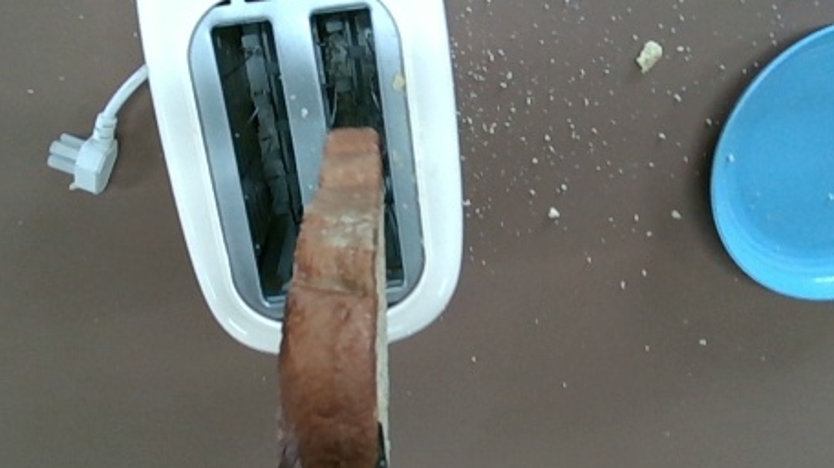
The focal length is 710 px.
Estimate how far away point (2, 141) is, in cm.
45.7
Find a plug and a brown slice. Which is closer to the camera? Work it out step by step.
Plug: at (86, 158), depth ~ 44.2 cm
Brown slice: at (333, 386), depth ~ 12.7 cm
Compare the depths: 12.7 < 44.2
Closer: brown slice
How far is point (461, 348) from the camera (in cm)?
52.4
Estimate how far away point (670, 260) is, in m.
0.51
